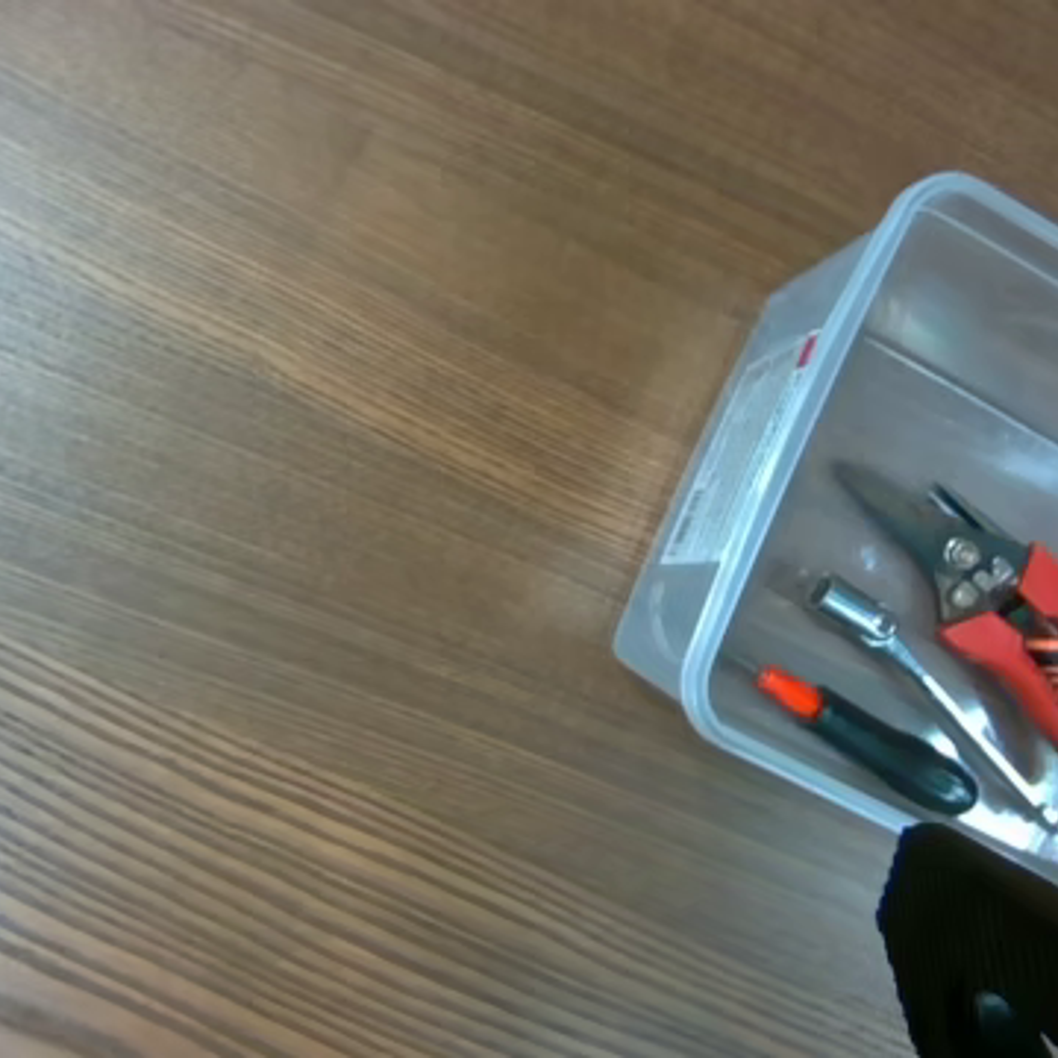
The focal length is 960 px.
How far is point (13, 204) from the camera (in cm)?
33.0
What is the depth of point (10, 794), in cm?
33.0
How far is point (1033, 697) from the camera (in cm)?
37.2
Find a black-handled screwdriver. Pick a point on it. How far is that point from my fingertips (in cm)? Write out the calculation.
Where the fingertips would meet: pixel (431, 869), depth ≈ 9.5 cm
Black-handled screwdriver: pixel (894, 753), depth ≈ 36.2 cm
Forward = object depth − fingertip depth = 36.2 − 9.5 = 26.7 cm
Right of the fingertips ≈ 17.4 cm
Down from the fingertips ≈ 5.1 cm
Straight-line distance = √(forward² + right² + down²) = √(26.7² + 17.4² + 5.1²) = 32.3 cm
